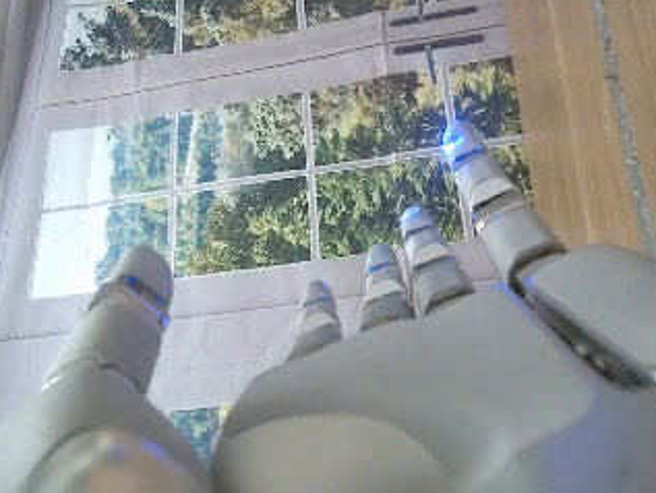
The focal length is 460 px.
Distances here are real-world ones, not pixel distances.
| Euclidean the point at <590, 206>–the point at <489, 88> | 27.6 centimeters |
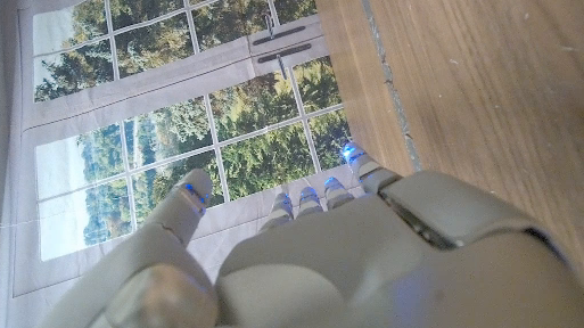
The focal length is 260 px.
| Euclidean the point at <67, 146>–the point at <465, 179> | 73.1 centimeters |
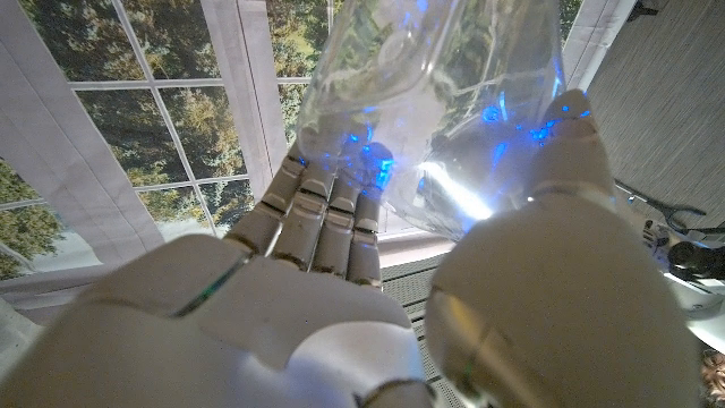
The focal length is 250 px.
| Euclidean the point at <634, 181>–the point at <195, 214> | 208.6 centimeters |
